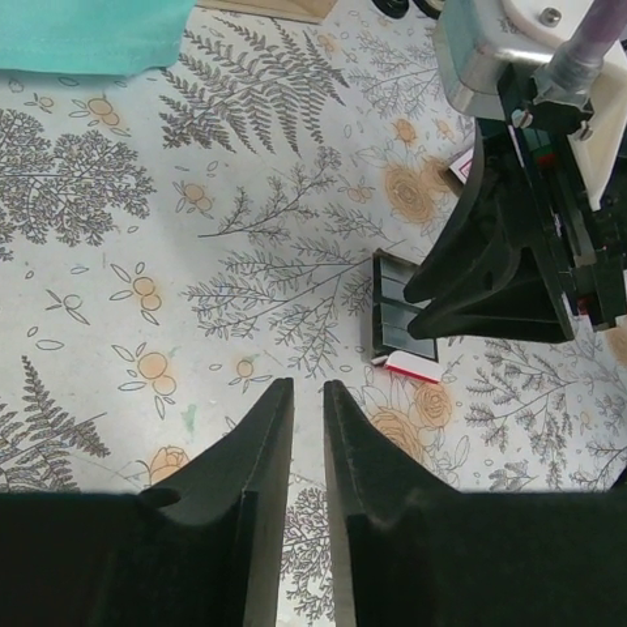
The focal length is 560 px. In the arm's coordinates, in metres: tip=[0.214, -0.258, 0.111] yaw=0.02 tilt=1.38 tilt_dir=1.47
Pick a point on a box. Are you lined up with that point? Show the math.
Box: at (409, 365)
Where the gripper would land if lowered straight down: (181, 465)
Offset right in the picture: about 0.115 m
Offset up in the picture: about 0.065 m
Picture right, in the arm's axes = (cos(yaw), sin(yaw)) = (cos(0.02), sin(0.02)) = (1.000, 0.020)
Picture up, in the arm's axes = (-sin(yaw), cos(yaw)) = (-0.020, 1.000)
Move = offset right * picture right + offset up * picture up = 0.115 * (1.000, 0.020) + 0.065 * (-0.020, 1.000) = (0.114, 0.067) m
Target = tip + move = (0.214, -0.258) + (0.114, 0.067) = (0.328, -0.191) m
Length of the move = sqrt(0.114^2 + 0.067^2) = 0.132 m
Lined up (within 0.02 m)? 0.132 >= 0.02, so no
